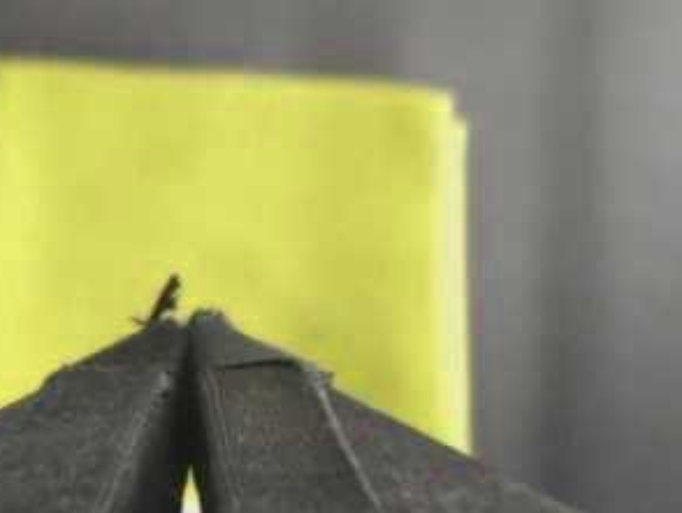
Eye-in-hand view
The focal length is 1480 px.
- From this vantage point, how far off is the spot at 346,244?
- around 17.3 inches
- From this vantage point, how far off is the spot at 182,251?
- around 17.1 inches
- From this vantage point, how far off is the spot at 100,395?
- around 4.9 inches
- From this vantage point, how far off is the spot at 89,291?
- around 16.7 inches
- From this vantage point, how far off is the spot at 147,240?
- around 17.1 inches
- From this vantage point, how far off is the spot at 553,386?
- around 17.5 inches
